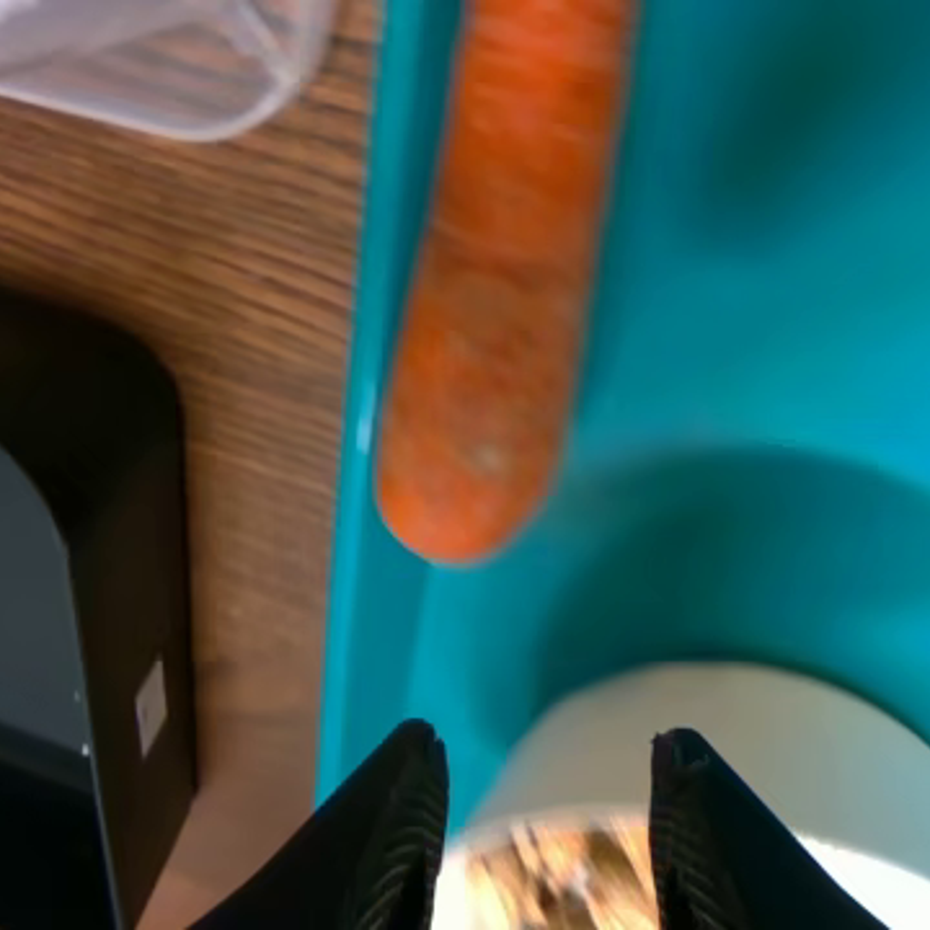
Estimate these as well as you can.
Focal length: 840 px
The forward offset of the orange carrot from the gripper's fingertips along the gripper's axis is 3.9cm.
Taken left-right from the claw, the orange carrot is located 0.6cm to the left.
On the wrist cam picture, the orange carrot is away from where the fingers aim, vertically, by 4.5cm up.
